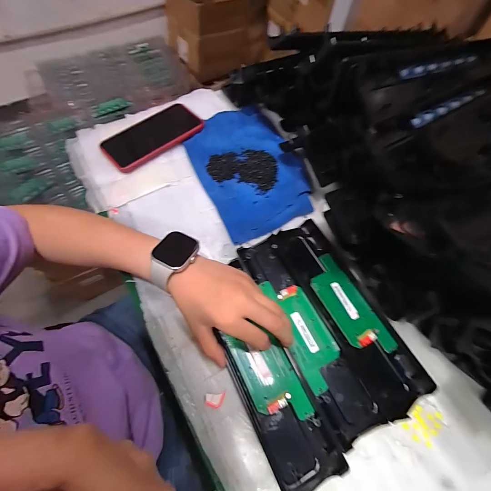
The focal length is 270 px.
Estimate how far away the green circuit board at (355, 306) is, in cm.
33.4
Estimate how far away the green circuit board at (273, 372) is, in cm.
29.8
